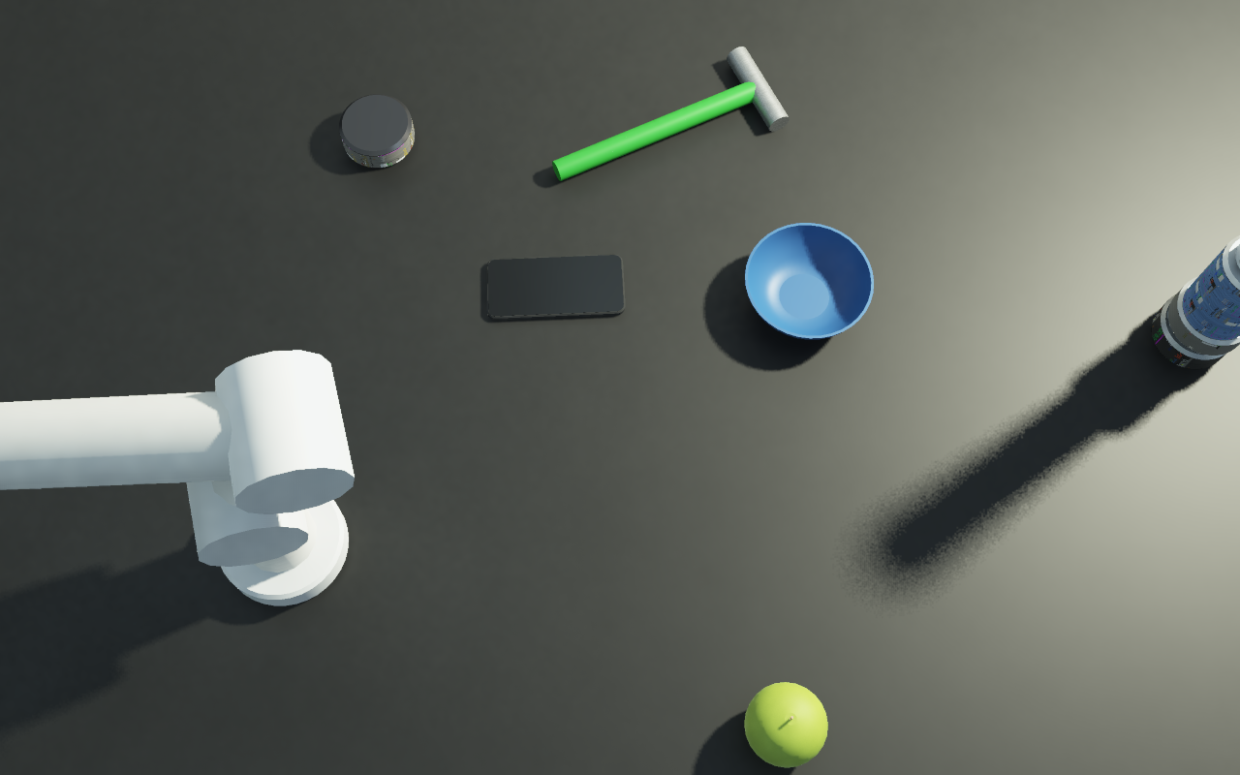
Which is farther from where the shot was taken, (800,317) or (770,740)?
(800,317)

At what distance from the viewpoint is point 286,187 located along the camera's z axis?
62.68 inches

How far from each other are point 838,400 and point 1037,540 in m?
0.256

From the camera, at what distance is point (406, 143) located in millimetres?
1588

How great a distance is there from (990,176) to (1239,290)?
1.127 ft

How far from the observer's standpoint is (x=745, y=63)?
5.359 ft

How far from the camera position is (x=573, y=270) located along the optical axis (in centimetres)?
154.6

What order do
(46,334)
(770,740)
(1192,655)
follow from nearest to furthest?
(770,740), (1192,655), (46,334)

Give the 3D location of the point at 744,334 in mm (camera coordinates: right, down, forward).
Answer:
(140, -59, 1528)

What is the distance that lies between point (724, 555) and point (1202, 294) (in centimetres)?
56.8

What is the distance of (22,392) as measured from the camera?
1491mm

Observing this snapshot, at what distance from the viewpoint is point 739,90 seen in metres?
1.620

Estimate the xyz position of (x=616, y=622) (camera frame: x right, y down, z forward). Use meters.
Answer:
(-0.004, 0.243, 1.403)

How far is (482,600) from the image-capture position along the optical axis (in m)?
1.410

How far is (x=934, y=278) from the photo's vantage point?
1557 mm

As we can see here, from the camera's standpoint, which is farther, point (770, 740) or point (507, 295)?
point (507, 295)

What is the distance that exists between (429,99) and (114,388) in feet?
1.638
